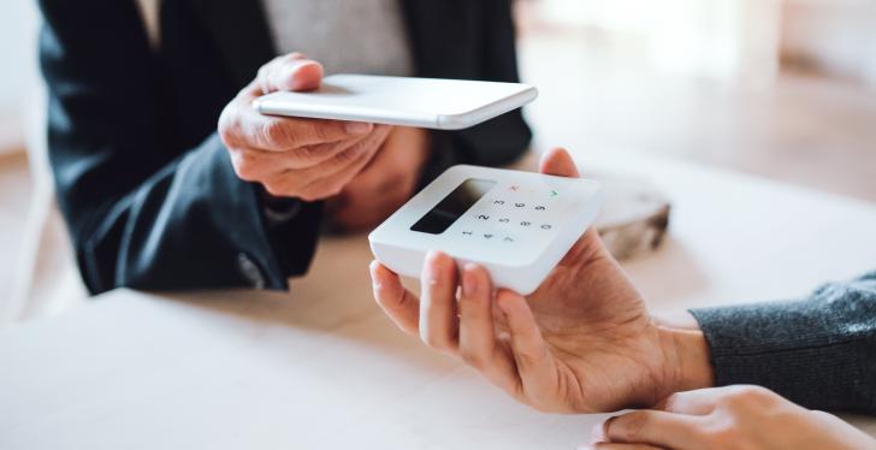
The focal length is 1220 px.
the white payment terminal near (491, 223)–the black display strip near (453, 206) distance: 1.1 in
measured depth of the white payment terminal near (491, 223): 20.3 in
